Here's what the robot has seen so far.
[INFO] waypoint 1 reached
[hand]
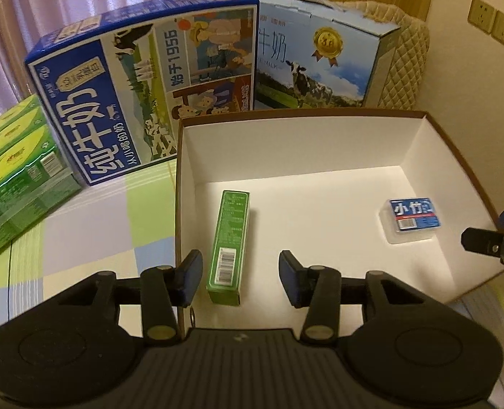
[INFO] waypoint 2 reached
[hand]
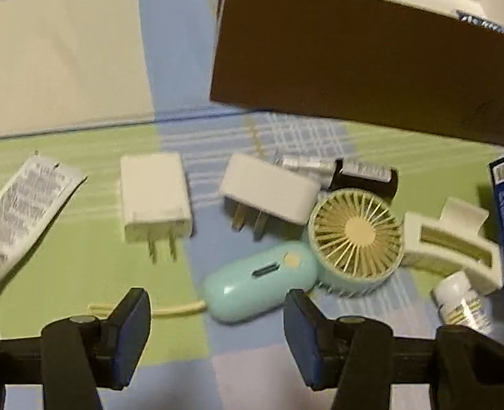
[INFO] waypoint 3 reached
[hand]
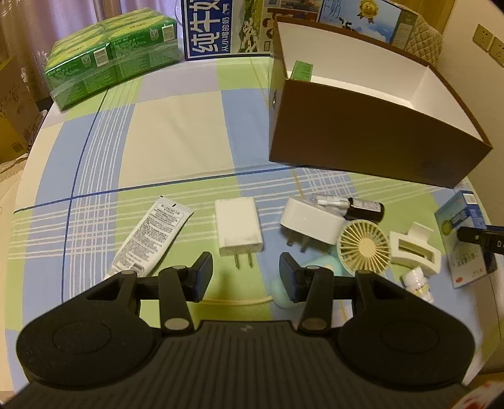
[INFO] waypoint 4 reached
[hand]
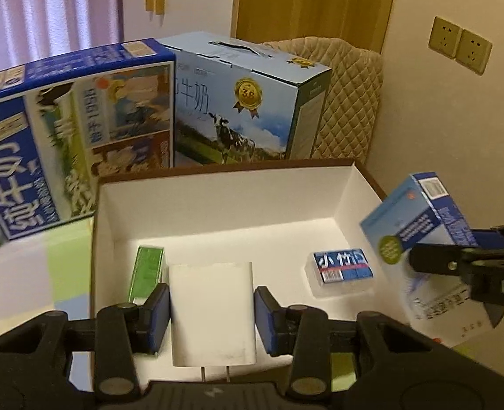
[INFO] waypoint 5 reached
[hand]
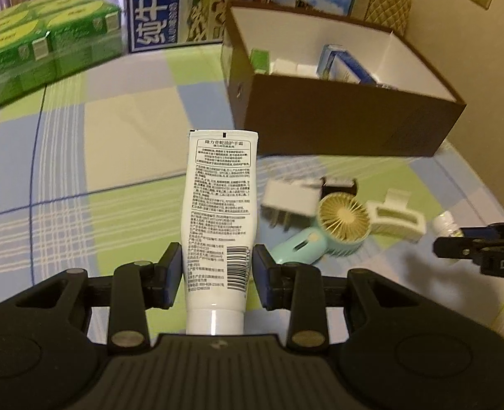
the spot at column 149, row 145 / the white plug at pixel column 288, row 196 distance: 190 mm
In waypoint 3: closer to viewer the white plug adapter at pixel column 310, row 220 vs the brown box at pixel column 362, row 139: The white plug adapter
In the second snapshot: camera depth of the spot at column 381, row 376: 79 mm
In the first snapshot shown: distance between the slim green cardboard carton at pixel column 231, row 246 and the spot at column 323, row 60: 291 mm
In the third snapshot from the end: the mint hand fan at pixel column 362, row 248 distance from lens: 200 mm
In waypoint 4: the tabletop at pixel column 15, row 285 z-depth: 341 mm
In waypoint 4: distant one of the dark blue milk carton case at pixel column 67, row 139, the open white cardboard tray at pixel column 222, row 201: The open white cardboard tray
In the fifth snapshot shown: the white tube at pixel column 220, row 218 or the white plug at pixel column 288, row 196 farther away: The white plug
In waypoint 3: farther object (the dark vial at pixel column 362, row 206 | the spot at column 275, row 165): The spot at column 275, row 165
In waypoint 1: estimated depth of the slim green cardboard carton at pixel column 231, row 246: 260 mm
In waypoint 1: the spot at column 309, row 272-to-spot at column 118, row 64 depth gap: 136 mm
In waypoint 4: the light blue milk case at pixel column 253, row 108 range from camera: 450 mm
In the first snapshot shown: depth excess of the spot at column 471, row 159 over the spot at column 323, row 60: 301 mm
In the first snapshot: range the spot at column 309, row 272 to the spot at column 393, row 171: 369 mm
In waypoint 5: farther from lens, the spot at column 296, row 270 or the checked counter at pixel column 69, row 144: The checked counter at pixel column 69, row 144
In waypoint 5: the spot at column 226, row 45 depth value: 438 mm
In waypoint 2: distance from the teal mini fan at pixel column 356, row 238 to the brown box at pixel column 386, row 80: 129 mm
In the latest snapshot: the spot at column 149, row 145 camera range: 369 mm
